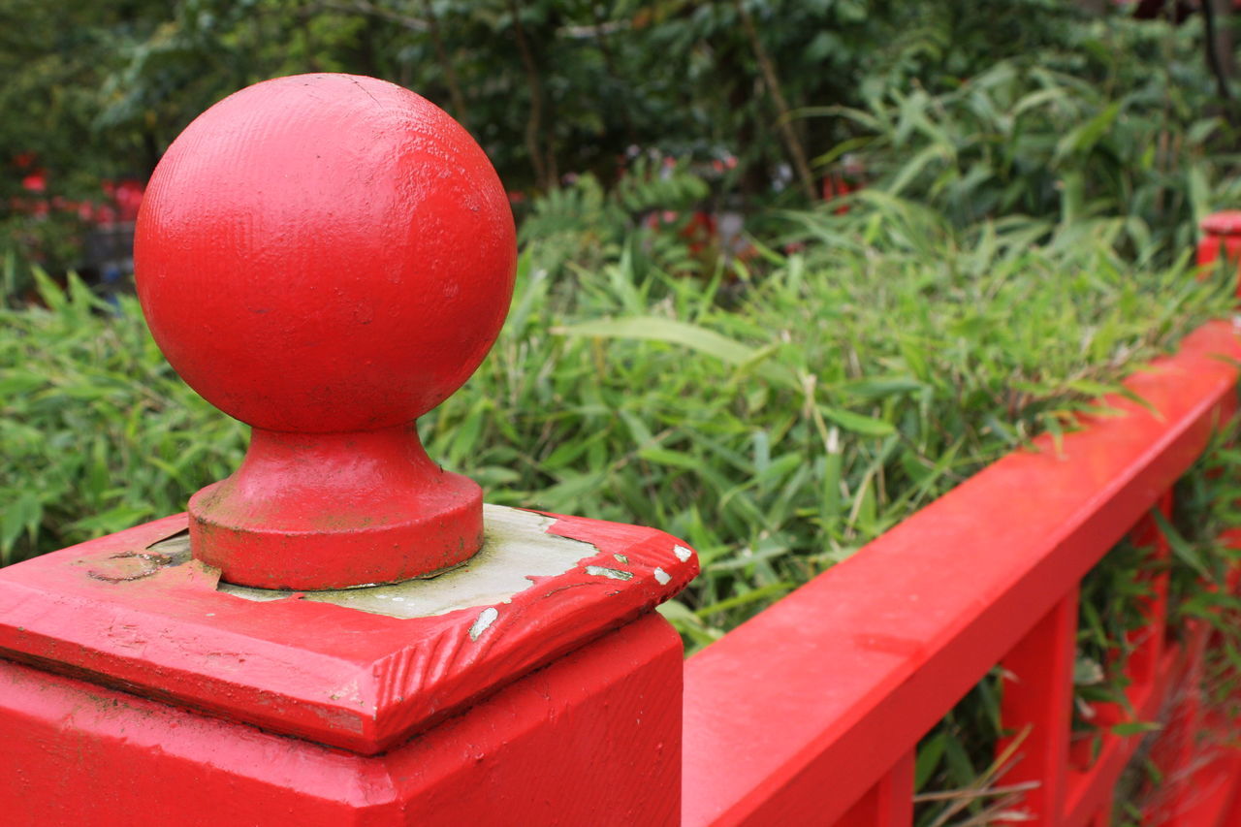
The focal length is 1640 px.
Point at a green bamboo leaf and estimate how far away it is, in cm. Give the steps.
Position in the image: (663, 333)
Endpoints: (554, 328), (757, 350)
Span in the image = √((757 − 554)² + (350 − 328)²) = 204 px
Physical span ≈ 15.9 cm
Distance from the camera = focal length × physical span ÷ span in the image = 1640 × 15.9 ÷ 204 = 127.8 cm
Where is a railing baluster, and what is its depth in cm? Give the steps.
Position in the image: (1040, 708)
Endpoints: (1033, 822), (1075, 587)
Span in the image = √((1075 − 1033)² + (822 − 587)²) = 239 px
Physical span ≈ 14.3 cm
Distance from the camera = focal length × physical span ÷ span in the image = 1640 × 14.3 ÷ 239 = 98.1 cm
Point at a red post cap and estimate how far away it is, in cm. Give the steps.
Position in the image: (328, 321)
Endpoints: (317, 75), (339, 585)
Span in the image = √((339 − 317)² + (585 − 75)²) = 510 px
Physical span ≈ 15.2 cm
Distance from the camera = focal length × physical span ÷ span in the image = 1640 × 15.2 ÷ 510 = 48.9 cm
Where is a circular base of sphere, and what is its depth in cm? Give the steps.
Position in the image: (337, 545)
Endpoints: (194, 551), (482, 535)
Span in the image = √((482 − 194)² + (551 − 535)²) = 288 px
Physical span ≈ 8.8 cm
Distance from the camera = focal length × physical span ÷ span in the image = 1640 × 8.8 ÷ 288 = 50.1 cm
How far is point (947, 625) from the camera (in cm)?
76.5
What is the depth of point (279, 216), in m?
0.47
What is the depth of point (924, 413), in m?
1.23
